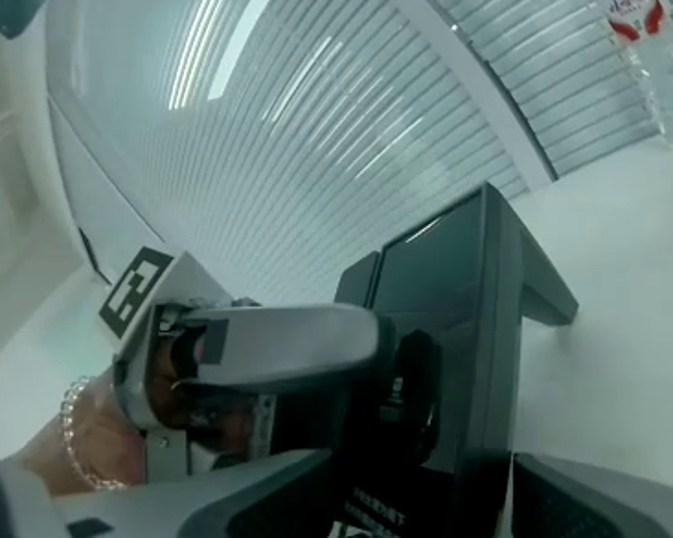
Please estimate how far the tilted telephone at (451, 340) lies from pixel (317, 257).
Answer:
approx 0.616 metres
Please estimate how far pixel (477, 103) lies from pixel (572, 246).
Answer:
approx 0.233 metres
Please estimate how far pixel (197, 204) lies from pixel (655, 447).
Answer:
approx 0.985 metres
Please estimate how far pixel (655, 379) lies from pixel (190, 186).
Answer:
approx 0.969 metres
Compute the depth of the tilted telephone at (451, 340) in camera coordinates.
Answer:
About 0.092 metres from the camera.
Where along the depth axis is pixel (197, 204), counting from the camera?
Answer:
0.837 metres.
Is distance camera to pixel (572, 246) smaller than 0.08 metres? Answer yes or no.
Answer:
no
